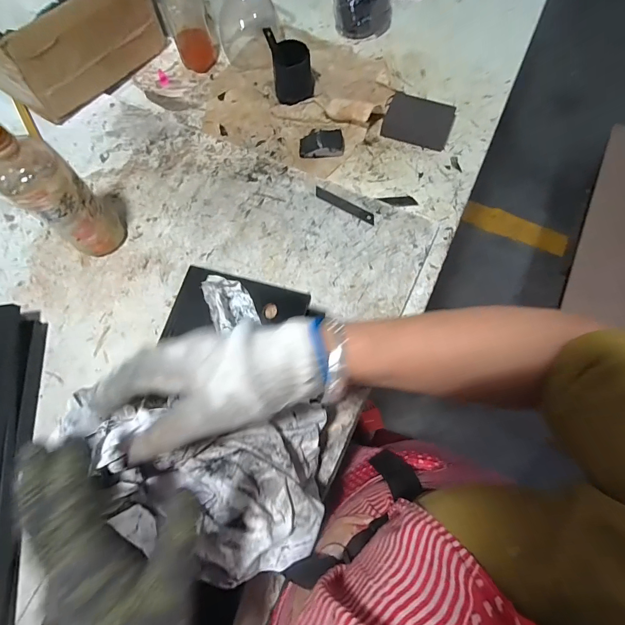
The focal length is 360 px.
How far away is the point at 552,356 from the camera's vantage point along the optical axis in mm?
242

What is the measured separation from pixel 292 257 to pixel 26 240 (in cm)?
38.8

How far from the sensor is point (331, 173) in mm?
556

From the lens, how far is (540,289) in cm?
131.8

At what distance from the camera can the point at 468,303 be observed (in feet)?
4.158

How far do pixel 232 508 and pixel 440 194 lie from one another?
492 millimetres

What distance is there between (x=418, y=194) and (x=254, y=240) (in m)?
0.257

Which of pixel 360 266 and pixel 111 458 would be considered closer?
pixel 111 458

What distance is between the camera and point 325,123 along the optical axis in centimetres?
58.4

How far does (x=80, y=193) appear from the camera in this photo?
0.419 metres

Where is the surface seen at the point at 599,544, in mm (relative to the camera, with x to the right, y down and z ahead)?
(119, 97, 150)

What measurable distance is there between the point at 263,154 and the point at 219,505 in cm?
48.4

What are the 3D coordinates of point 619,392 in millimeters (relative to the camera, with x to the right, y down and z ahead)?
(170, 44, 201)

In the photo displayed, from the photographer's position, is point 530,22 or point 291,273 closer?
point 291,273

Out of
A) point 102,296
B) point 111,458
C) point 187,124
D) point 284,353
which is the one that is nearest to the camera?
point 284,353

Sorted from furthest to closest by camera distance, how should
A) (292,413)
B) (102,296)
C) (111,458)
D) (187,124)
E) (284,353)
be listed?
(187,124)
(102,296)
(292,413)
(111,458)
(284,353)

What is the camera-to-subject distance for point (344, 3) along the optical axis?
23.64 inches

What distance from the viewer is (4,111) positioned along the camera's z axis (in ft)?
1.958

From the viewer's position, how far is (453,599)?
0.178m

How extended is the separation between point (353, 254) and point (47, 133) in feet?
1.737

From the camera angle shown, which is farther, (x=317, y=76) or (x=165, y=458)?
(x=317, y=76)

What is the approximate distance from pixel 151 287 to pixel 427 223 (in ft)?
1.295

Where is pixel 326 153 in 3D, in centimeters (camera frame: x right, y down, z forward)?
(2.2, -24.4, 55.7)
